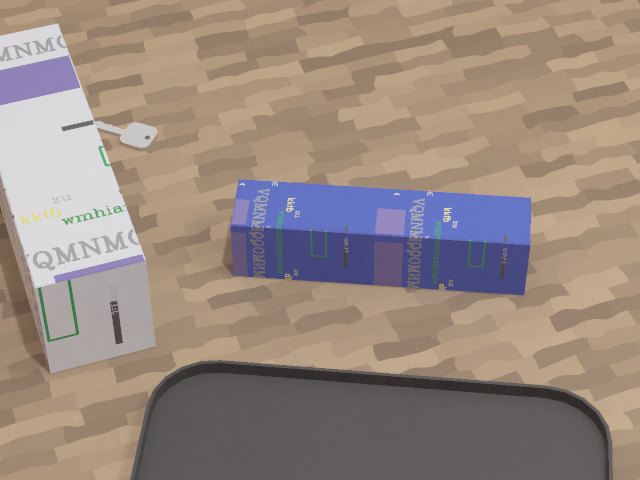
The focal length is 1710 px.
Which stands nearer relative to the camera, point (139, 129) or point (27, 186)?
point (27, 186)

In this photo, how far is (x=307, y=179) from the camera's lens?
110.4 cm

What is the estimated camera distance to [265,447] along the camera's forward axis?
95.2 centimetres

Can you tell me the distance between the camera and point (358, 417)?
0.966 metres

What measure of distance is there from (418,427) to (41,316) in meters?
0.220

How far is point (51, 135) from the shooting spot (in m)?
1.023

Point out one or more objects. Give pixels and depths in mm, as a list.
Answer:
- key (132, 135): 1128 mm

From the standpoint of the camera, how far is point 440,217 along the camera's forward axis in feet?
3.332

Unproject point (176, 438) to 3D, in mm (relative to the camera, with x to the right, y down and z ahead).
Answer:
(-80, 111, 957)

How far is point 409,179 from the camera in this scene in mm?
1103

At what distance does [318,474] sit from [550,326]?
0.176 m

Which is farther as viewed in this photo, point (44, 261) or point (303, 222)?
point (303, 222)

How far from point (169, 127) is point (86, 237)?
0.629ft

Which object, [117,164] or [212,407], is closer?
[212,407]

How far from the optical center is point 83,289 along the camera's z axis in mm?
952

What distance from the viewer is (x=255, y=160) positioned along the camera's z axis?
1116mm

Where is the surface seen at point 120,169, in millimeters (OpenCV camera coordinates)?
(-129, -46, 1111)

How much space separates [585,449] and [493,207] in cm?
15.9
